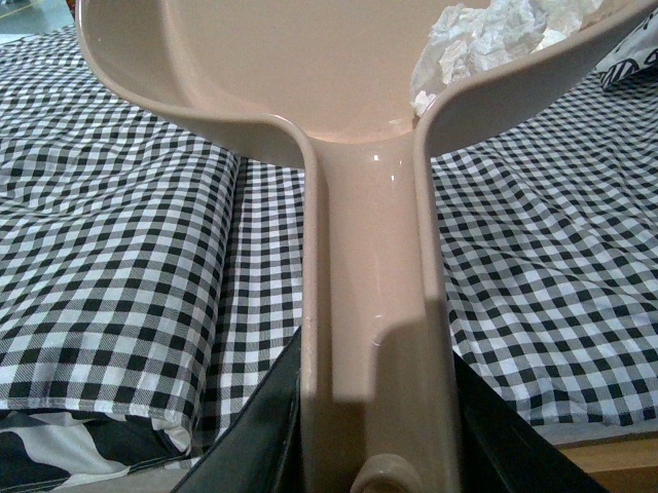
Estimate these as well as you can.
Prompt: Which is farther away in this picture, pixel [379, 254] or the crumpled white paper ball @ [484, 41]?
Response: Between pixel [379, 254] and the crumpled white paper ball @ [484, 41], the more distant from the lens is the crumpled white paper ball @ [484, 41].

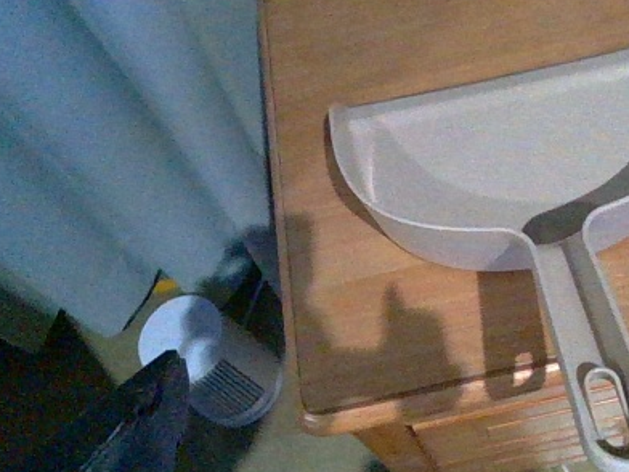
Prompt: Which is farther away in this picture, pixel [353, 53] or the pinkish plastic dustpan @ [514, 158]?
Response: Between pixel [353, 53] and the pinkish plastic dustpan @ [514, 158], the more distant from the lens is pixel [353, 53].

